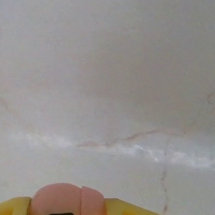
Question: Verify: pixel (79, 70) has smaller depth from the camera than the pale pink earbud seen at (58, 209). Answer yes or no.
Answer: no

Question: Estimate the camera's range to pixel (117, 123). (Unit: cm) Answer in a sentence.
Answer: Its depth is about 12 cm.

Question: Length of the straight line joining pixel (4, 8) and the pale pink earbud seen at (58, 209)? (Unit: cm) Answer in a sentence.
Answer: It's about 8 cm.

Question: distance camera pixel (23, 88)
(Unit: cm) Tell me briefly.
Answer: About 13 cm.

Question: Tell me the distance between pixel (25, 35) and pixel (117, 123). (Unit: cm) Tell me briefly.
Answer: Straight line: 5 cm.

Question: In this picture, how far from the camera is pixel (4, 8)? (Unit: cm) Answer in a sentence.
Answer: I'd say 12 cm.

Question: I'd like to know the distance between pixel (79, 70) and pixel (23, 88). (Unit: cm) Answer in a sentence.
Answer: It comes to 3 cm.

